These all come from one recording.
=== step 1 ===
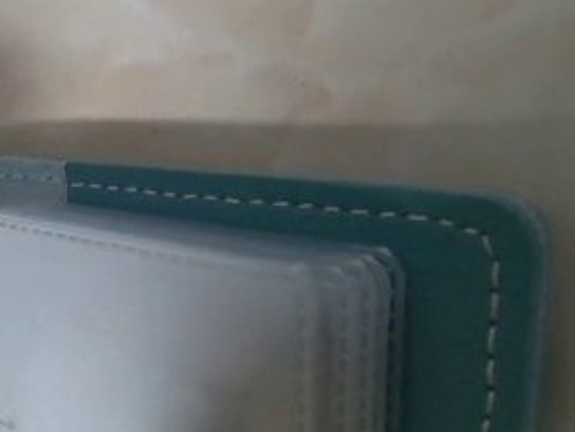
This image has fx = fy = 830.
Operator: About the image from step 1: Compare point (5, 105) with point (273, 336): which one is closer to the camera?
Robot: point (273, 336)
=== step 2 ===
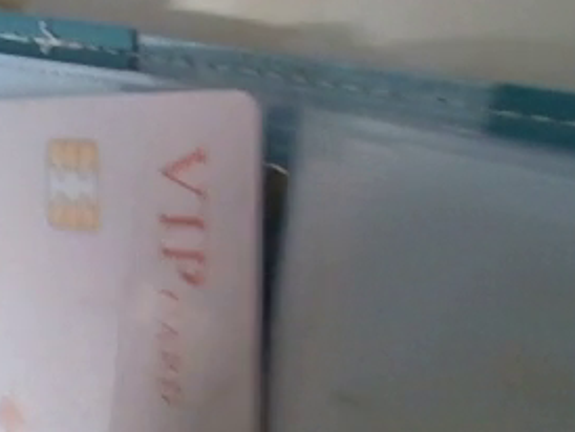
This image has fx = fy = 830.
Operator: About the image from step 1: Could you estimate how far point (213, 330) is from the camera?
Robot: 8.2 centimeters
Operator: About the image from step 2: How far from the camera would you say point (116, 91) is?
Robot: 10.0 centimeters
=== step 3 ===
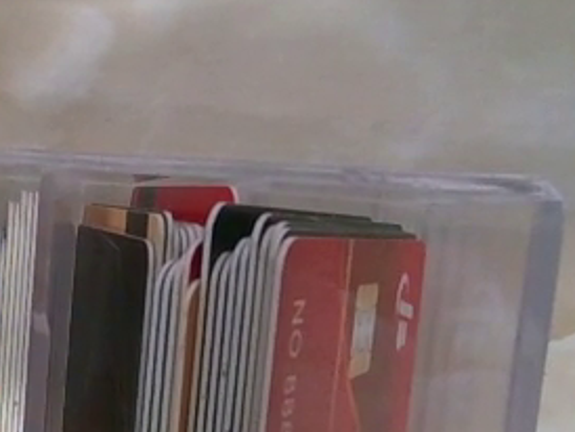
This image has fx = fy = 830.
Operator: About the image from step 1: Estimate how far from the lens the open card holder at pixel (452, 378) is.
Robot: 8.2 centimeters
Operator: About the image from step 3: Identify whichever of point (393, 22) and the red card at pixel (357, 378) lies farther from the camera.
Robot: point (393, 22)
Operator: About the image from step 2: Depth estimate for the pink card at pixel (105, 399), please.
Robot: 10.4 centimeters
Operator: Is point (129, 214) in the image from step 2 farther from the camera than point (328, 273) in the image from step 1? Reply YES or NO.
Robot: YES
